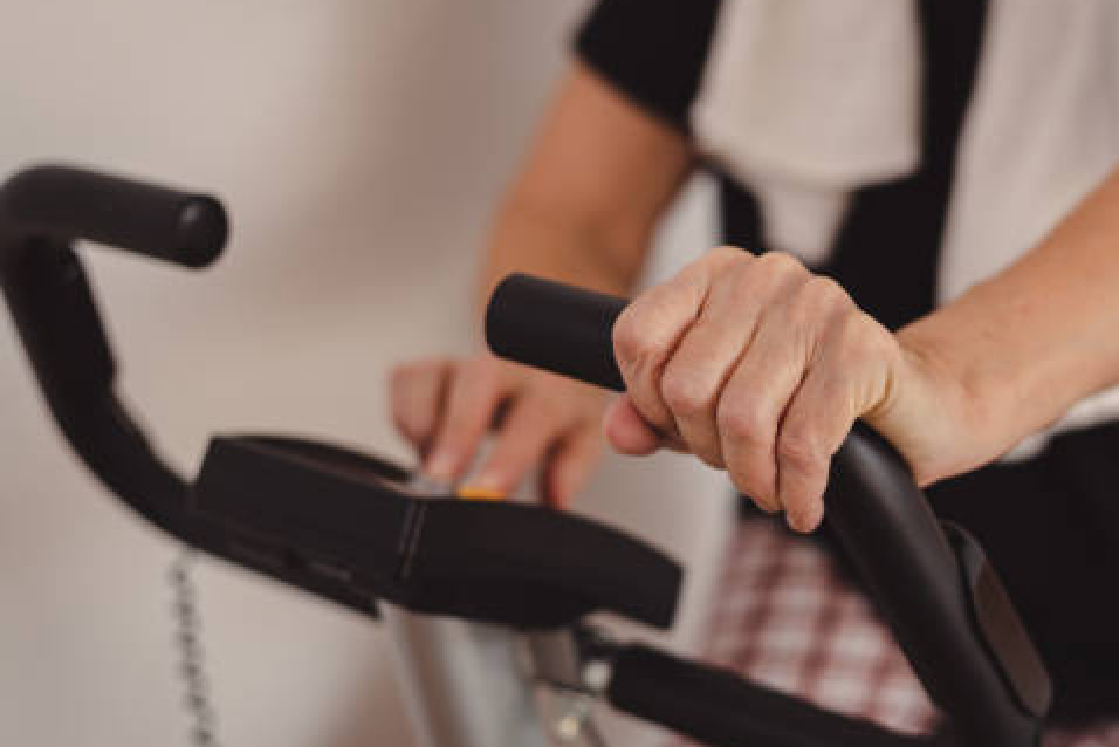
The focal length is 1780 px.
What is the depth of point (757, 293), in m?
0.713
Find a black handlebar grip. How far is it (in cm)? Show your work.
Pixel: (857, 514)
Edges: (506, 279), (1049, 687)
Span in the image = √((1049 - 506)² + (687 - 279)²) = 679 px
True span ≈ 29.0 cm
Distance = focal length × true span / span in the image = 1780 × 29.0 / 679 = 76.0 cm
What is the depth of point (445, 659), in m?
0.956
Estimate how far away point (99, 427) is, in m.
0.974
